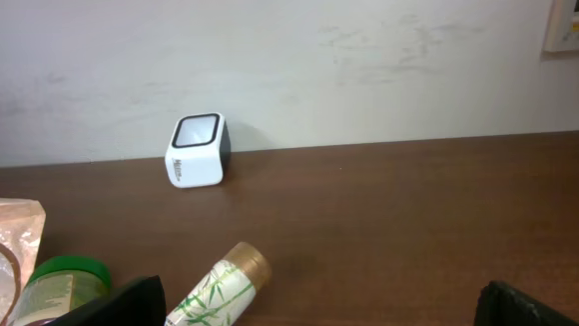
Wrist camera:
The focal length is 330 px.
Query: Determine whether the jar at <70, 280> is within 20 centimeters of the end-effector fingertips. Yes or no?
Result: No
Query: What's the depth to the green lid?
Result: About 29.3 centimeters
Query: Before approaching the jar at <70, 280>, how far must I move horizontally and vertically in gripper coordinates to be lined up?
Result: 21.1 centimeters left, then 12.3 centimeters down
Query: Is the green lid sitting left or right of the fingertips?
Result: Left
